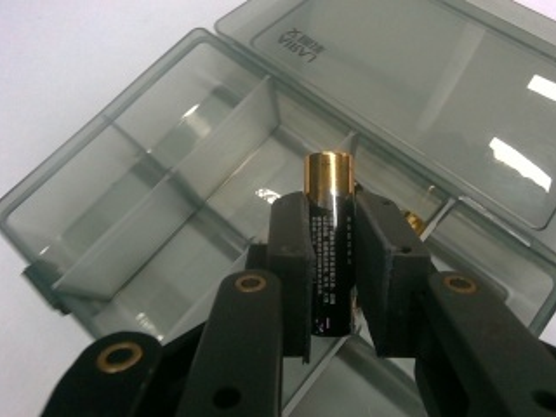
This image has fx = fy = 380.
- depth offset the surface at column 2, row 289 relative to the surface at column 516, row 221: 3.0 centimetres
- the surface at column 291, row 261 or the surface at column 351, row 70 in front: The surface at column 291, row 261
- the surface at column 19, row 21 range from camera: 26.0 centimetres
